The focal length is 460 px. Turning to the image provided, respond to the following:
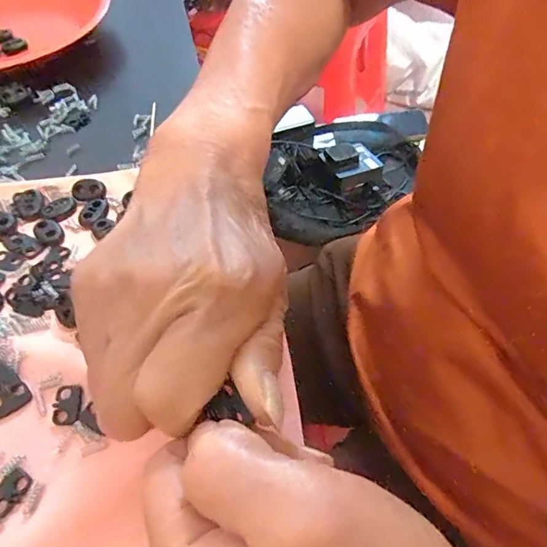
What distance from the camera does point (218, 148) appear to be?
0.203 metres

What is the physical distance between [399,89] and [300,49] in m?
1.430

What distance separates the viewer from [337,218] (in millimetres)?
646

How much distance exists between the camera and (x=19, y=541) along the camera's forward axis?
0.588ft

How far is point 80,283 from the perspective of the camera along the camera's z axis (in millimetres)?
173

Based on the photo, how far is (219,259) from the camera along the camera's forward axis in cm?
15.8

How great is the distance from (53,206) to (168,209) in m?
0.141

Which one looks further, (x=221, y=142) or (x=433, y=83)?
(x=433, y=83)

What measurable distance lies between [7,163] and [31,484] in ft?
0.729

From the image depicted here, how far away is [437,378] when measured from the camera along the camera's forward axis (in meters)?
0.320

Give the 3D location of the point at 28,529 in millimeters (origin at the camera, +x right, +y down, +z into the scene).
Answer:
(-97, 101, 182)

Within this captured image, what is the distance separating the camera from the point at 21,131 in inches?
13.45

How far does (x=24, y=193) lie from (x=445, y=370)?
0.301 metres

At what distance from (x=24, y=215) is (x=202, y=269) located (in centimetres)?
18.8

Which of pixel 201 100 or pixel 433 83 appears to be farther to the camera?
pixel 433 83

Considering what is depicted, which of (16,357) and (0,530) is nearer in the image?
(0,530)

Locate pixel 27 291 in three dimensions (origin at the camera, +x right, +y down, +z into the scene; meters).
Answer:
(-0.134, 0.010, 0.251)

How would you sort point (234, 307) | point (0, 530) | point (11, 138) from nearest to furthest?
point (234, 307), point (0, 530), point (11, 138)

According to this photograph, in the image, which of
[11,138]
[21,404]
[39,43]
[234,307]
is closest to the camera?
[234,307]

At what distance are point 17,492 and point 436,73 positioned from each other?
162.9 cm

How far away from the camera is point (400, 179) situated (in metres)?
0.718

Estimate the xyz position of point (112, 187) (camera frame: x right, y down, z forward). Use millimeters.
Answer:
(-104, -55, 295)

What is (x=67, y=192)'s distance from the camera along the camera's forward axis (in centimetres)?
29.1
